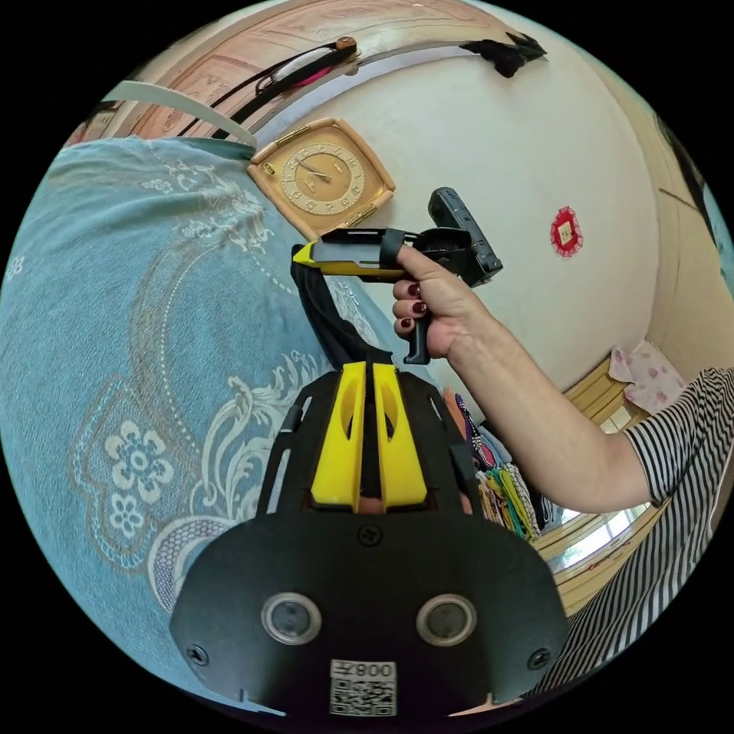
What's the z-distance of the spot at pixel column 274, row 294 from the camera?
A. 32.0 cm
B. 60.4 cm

A. 32.0 cm

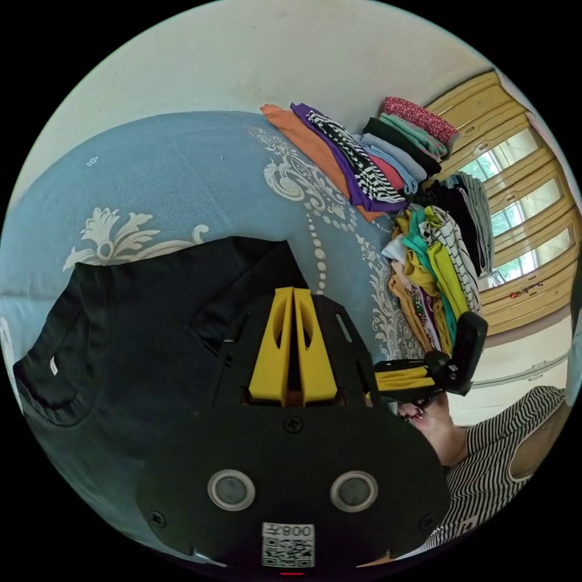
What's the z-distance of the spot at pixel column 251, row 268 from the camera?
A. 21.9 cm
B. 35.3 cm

A. 21.9 cm

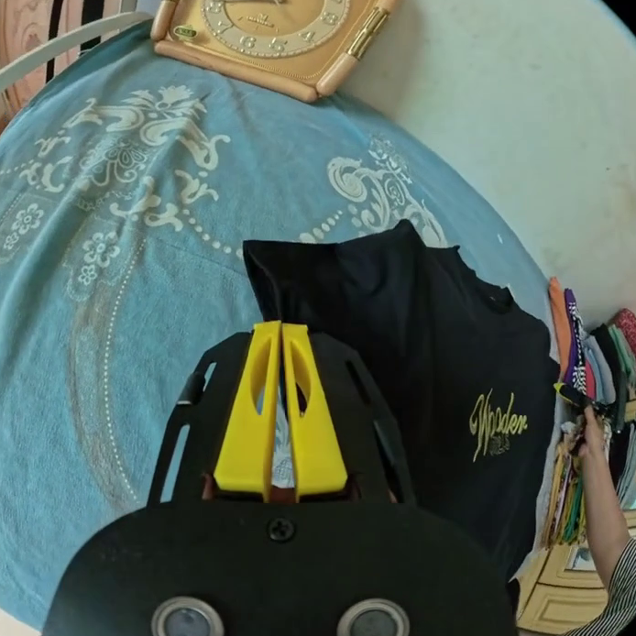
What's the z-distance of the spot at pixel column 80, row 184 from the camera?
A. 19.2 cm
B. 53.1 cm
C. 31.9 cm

A. 19.2 cm

